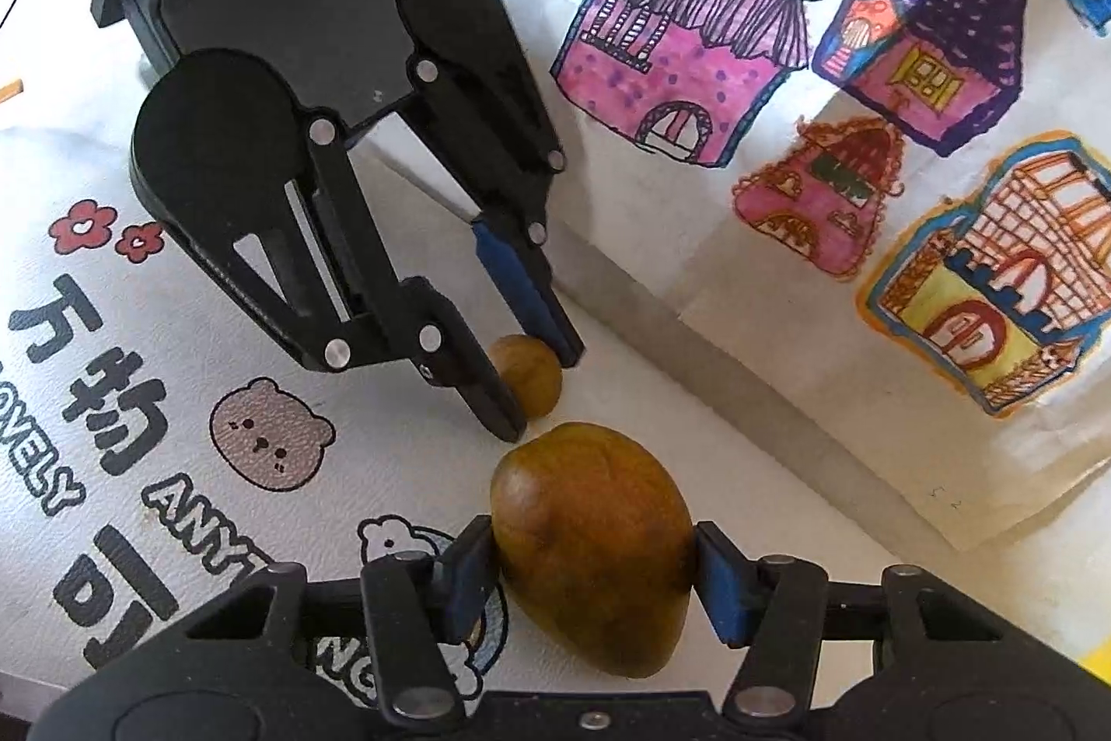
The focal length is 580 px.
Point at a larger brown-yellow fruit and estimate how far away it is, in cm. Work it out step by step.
Position in the image: (590, 520)
Edges: (514, 596), (687, 509)
Apparent size = sqrt((687 - 514)^2 + (596 - 509)^2) = 194 px
Real size: about 4.5 cm
Distance from the camera = focal length * real size / apparent size = 580 * 4.5 / 194 = 13.5 cm
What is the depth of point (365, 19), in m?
0.124
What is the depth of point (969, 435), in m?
0.193
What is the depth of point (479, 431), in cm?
18.9
